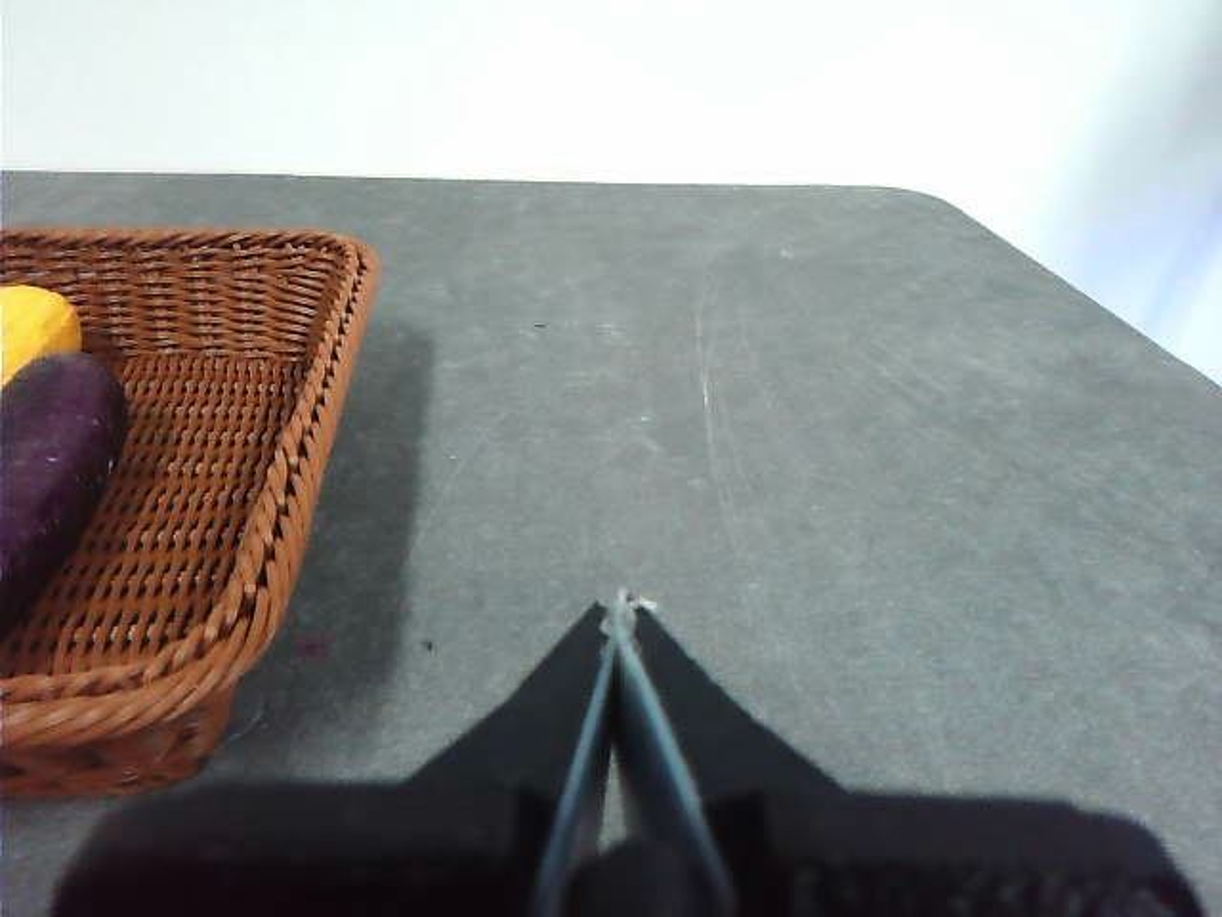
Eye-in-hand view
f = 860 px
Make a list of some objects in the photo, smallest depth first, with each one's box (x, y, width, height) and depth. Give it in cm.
purple eggplant: [0, 352, 128, 282]; 29.1 cm
yellow vegetable: [0, 285, 82, 99]; 34.3 cm
brown wicker basket: [0, 229, 378, 568]; 41.2 cm

